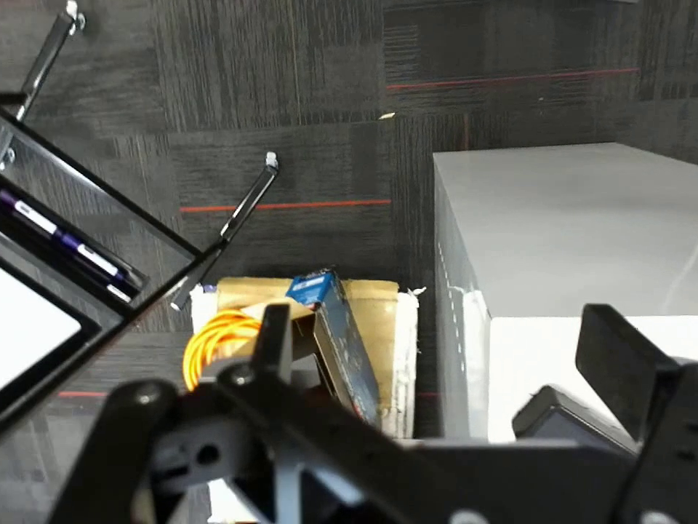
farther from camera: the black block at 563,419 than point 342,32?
no

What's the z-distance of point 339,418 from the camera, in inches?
3.7

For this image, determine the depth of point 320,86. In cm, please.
125.7

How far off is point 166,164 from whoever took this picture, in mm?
1349

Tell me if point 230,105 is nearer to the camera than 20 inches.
no

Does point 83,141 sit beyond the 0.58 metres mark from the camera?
yes

